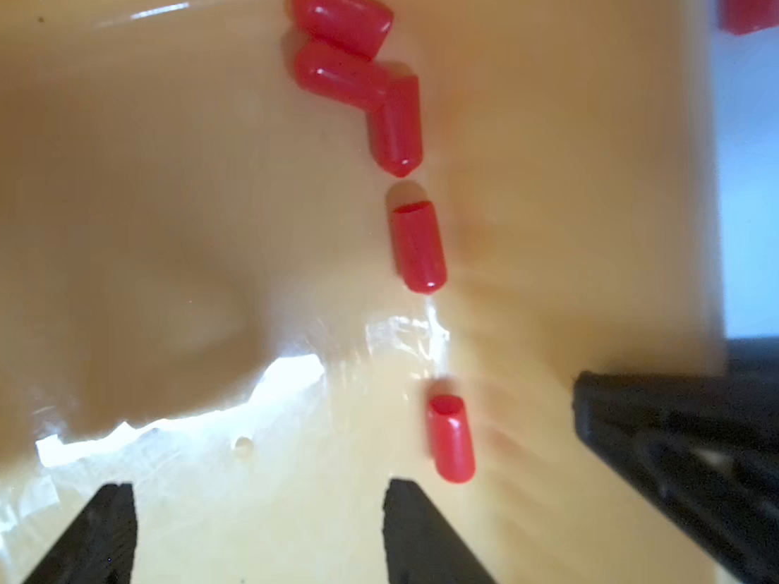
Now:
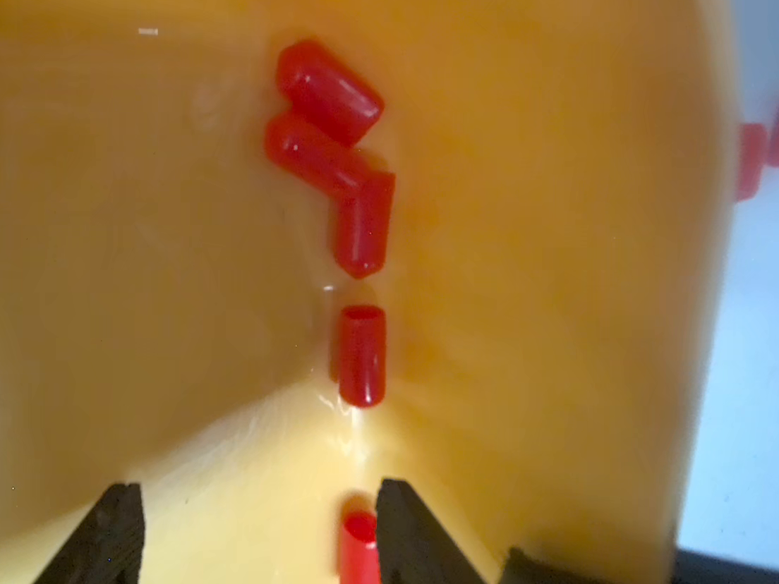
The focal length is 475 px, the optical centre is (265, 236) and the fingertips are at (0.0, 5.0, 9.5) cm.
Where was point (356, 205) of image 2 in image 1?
[387, 110]
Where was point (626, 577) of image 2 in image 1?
[685, 366]
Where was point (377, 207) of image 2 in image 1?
[406, 107]
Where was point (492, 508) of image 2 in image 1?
[559, 350]
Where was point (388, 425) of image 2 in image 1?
[459, 306]
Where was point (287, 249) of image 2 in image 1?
[333, 169]
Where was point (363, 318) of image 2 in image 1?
[411, 211]
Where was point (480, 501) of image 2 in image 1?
[549, 346]
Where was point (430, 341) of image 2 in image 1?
[480, 219]
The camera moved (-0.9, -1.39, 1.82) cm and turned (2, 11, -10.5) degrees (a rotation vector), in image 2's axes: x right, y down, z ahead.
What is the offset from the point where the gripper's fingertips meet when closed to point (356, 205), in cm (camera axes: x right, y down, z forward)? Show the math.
In image 1: (387, 110)
Lens distortion: small, but non-square pixels can throw off triangulation
Depth by eye ≈ 10.8 cm
Right of the camera = (x − centre x) × depth / focal length = (356 − 265) × 10.8 / 475 = 2.1 cm
Down from the camera = (y − centre y) × depth / focal length = (205 − 236) × 10.8 / 475 = -0.7 cm
Offset = (right, down, depth) − fingertips = (2.1, -0.7, 10.8) − (0.0, 5.0, 9.5) = (2.1, -5.7, 1.3) cm
Between the fingers? no
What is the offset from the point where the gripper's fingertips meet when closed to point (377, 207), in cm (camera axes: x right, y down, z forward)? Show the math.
In image 1: (406, 107)
Lens distortion: small, but non-square pixels can throw off triangulation
Depth by eye ≈ 10.9 cm
Right of the camera = (x − centre x) × depth / focal length = (377 − 265) × 10.9 / 475 = 2.6 cm
Down from the camera = (y − centre y) × depth / focal length = (207 − 236) × 10.9 / 475 = -0.7 cm
Offset = (right, down, depth) − fingertips = (2.6, -0.7, 10.9) − (0.0, 5.0, 9.5) = (2.6, -5.7, 1.4) cm
Between the fingers? no
